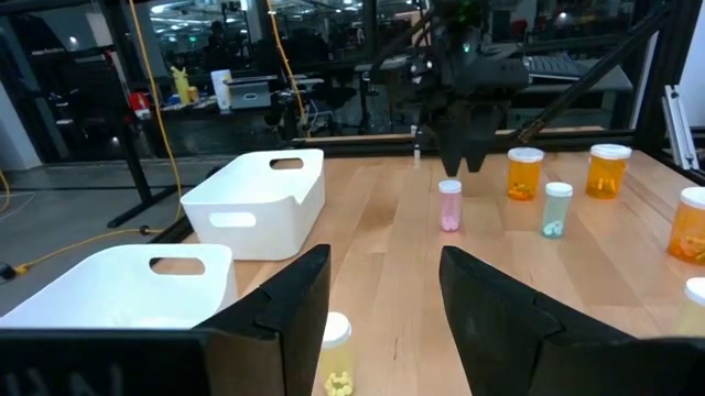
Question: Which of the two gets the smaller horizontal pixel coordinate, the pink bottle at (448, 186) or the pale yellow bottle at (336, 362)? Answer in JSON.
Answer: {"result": "the pale yellow bottle"}

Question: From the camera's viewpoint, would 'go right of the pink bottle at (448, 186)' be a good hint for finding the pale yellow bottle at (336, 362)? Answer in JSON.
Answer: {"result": "no"}

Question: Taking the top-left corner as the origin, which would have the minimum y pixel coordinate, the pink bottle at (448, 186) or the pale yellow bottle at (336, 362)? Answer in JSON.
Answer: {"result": "the pink bottle"}

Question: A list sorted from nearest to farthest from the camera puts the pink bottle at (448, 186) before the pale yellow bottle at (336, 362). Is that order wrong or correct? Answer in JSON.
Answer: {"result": "wrong"}

